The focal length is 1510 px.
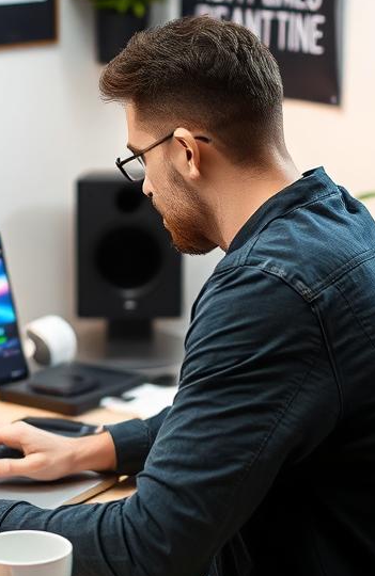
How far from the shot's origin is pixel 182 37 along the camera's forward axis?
2.02 m

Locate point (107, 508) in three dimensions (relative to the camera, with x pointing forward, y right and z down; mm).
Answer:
(1834, -97, 269)

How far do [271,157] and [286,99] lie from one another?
1.47 meters

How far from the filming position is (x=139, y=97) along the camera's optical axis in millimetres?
2032

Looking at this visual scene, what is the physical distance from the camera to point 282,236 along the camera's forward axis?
1.89m

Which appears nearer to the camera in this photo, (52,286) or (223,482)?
(223,482)

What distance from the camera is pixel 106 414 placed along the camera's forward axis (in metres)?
2.62

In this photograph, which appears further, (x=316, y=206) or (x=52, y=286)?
(x=52, y=286)

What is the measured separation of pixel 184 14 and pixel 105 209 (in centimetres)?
54

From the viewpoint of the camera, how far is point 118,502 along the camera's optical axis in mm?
1840

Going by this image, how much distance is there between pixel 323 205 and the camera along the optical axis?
197 cm

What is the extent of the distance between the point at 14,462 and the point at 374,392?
0.57 m

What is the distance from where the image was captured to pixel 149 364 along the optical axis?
336 centimetres

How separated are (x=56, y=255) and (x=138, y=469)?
1430 millimetres

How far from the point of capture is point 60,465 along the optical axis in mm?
2188

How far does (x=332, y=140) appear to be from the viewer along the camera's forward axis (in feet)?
11.2

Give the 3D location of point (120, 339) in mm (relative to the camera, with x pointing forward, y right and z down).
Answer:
(3562, -159, 122)

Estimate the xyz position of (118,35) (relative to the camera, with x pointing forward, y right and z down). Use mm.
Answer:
(3463, -159, -577)

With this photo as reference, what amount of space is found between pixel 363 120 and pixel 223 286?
61.9 inches

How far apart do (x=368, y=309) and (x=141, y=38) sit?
19.4 inches
